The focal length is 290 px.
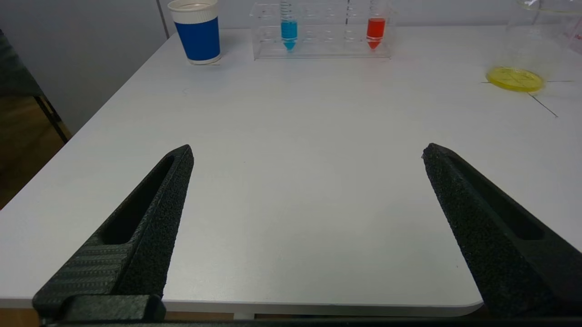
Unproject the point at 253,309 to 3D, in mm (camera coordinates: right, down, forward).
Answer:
(-25, 106, 210)

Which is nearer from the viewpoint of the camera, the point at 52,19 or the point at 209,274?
the point at 209,274

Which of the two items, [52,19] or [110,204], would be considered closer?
[110,204]

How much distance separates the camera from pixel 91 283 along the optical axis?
0.06 metres

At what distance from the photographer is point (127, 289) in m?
0.07

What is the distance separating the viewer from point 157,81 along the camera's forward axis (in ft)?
1.56

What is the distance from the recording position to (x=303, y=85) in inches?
17.61

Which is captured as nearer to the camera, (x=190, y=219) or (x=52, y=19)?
(x=190, y=219)

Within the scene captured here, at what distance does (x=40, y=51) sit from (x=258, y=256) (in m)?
0.91

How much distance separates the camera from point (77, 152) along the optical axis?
34.3cm

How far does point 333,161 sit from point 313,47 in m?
0.31

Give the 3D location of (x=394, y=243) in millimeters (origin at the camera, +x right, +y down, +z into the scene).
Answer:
(87, 67, 239)

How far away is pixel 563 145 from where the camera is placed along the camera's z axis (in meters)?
0.33

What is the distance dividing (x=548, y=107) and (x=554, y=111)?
1.0 cm

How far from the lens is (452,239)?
239 mm

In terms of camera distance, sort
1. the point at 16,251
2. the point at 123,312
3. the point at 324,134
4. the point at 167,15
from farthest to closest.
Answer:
the point at 167,15
the point at 324,134
the point at 16,251
the point at 123,312

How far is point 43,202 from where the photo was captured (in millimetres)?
286

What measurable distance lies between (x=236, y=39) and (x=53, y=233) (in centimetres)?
48.5

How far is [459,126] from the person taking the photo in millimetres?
357

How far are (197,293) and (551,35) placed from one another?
19.88 inches

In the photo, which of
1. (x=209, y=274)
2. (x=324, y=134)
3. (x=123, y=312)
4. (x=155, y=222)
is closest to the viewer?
(x=123, y=312)

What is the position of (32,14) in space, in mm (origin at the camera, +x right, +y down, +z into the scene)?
(-616, -355, 703)

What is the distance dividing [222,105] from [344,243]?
0.863ft
